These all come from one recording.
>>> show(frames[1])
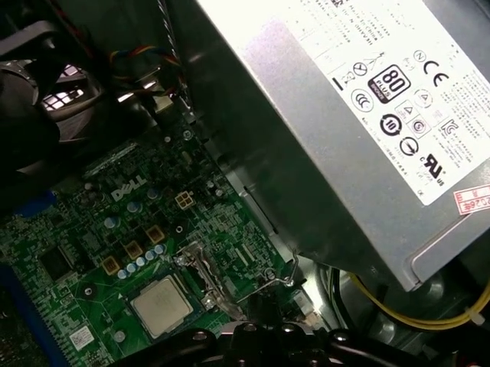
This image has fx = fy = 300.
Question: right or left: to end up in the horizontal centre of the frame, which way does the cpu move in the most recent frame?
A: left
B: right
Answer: B: right

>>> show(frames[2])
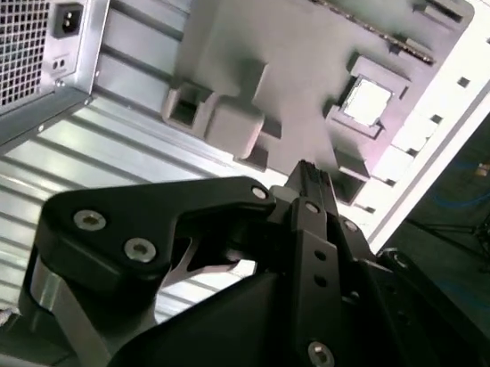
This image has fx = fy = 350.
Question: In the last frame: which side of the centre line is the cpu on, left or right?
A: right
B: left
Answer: A: right

